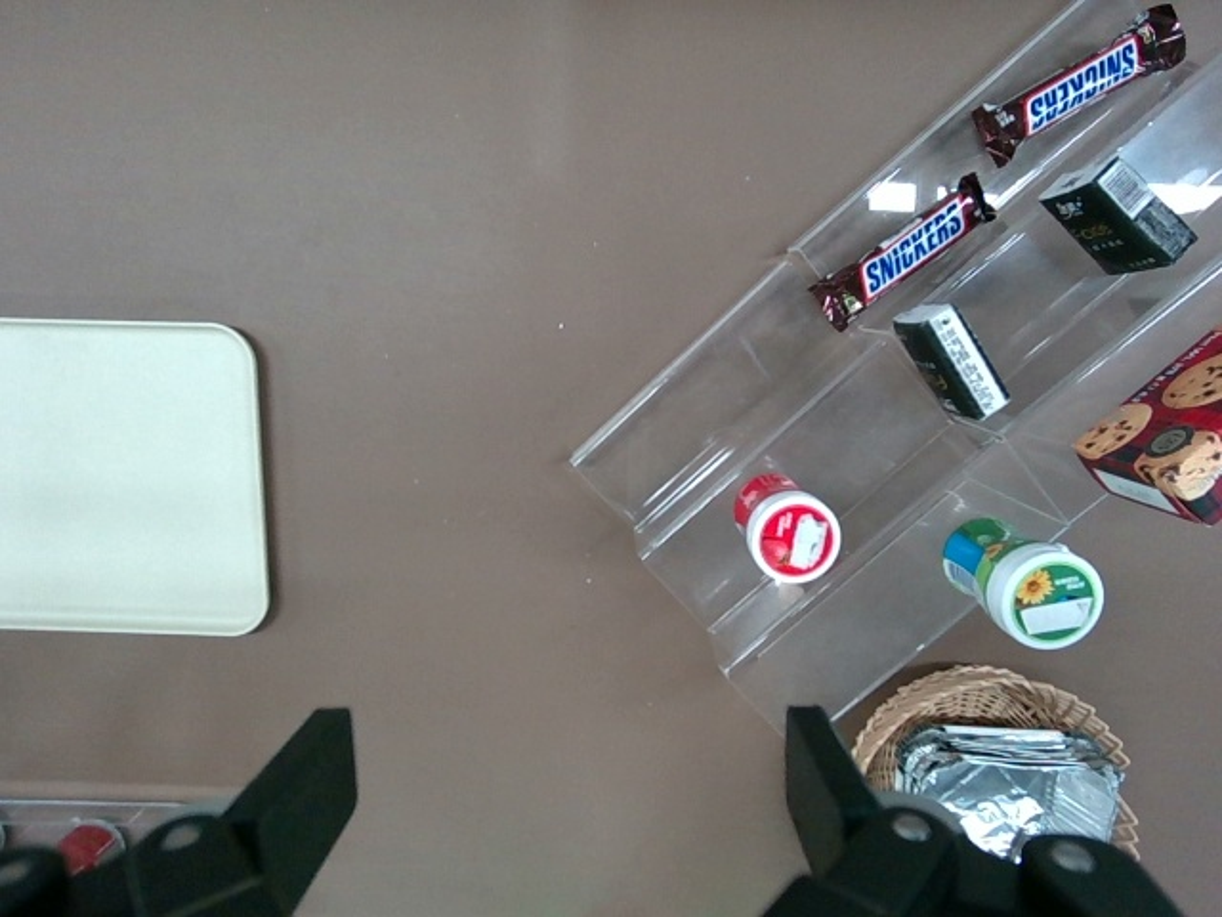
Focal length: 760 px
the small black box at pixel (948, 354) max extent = 3.0 in
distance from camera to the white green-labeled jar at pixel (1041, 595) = 14.7 in
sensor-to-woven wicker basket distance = 24.2 in
